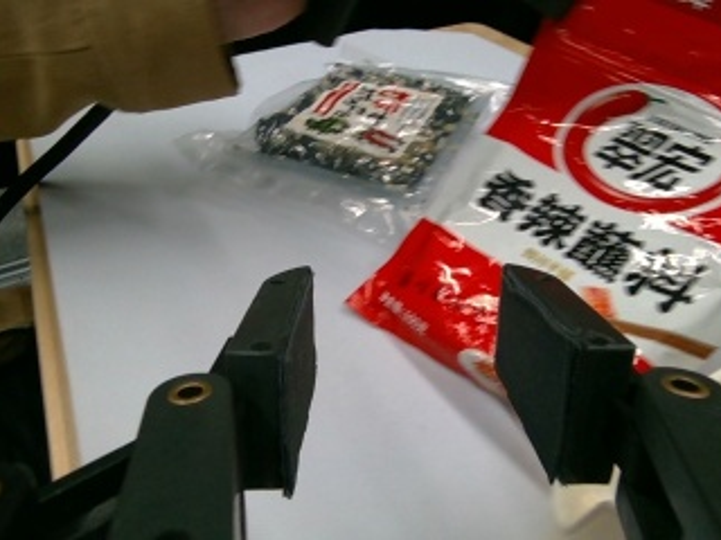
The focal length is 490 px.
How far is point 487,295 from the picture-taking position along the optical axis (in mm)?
246

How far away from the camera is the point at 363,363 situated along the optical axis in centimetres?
25.2

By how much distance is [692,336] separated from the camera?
0.197 metres

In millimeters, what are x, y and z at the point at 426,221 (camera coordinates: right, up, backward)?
(38, 27, -278)

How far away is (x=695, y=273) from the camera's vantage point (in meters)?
0.205

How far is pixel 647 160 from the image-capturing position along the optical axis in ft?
0.751

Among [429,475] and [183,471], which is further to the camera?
[429,475]

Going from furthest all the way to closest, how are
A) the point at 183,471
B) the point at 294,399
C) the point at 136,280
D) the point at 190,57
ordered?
1. the point at 136,280
2. the point at 190,57
3. the point at 294,399
4. the point at 183,471

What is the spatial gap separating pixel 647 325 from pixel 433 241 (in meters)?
0.111

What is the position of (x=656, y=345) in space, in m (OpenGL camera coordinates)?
(0.123, -0.031, -0.200)

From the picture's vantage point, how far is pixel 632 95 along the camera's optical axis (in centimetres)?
23.9

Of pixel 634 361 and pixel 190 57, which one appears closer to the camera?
pixel 634 361

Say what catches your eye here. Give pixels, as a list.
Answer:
- clear packet [370,118]

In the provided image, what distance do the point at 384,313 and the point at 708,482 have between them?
0.219 metres

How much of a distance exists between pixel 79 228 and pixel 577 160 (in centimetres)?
31.3

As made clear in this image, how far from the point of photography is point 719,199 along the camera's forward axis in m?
0.211

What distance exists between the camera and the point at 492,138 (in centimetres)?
27.1

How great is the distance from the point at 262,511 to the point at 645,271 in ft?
0.631
